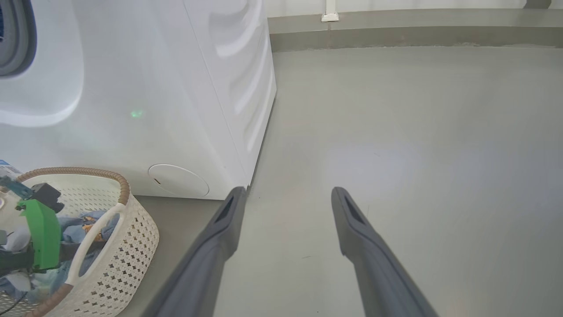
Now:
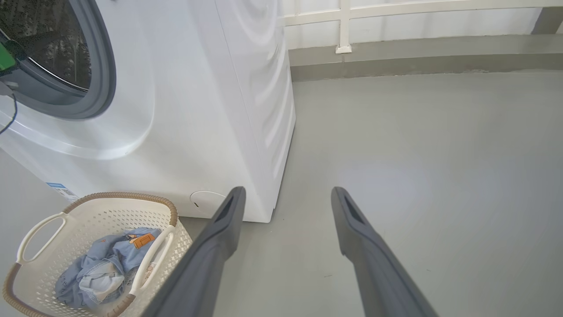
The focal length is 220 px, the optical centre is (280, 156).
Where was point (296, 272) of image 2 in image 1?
[271, 254]
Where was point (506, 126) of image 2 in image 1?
[497, 100]
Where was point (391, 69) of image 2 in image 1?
[379, 40]
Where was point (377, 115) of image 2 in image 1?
[363, 87]
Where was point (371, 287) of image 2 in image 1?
on the gripper
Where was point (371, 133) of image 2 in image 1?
[357, 105]
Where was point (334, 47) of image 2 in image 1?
[319, 15]
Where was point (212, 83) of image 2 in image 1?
[147, 12]
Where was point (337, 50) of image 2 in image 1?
[323, 18]
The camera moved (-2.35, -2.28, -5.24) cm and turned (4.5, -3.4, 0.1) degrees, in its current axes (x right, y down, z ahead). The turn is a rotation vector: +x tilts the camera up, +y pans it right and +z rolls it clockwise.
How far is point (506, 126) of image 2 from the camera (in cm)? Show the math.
In image 1: (497, 100)
Lens distortion: too large to triangulate
Estimated depth ≈ 58.6 cm
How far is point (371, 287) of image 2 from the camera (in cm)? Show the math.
In image 1: it moves with the camera, so can't triangulate
Estimated depth ≈ 6.5 cm
